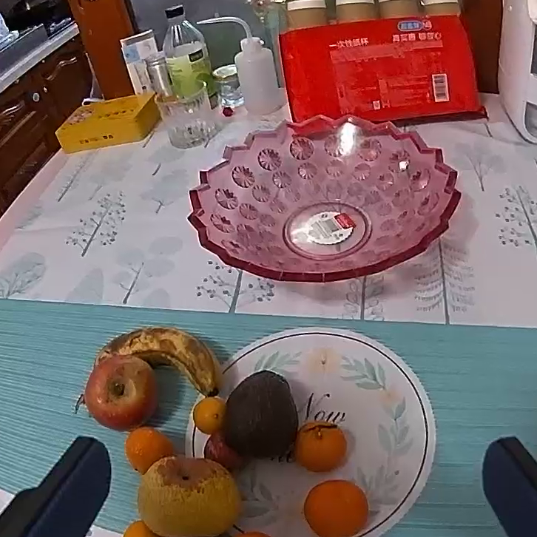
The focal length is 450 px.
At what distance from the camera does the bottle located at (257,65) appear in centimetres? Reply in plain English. 64.1 cm or so.
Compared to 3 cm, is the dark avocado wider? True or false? True
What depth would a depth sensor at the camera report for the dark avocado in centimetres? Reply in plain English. Roughly 31.6 cm from the viewpoint.
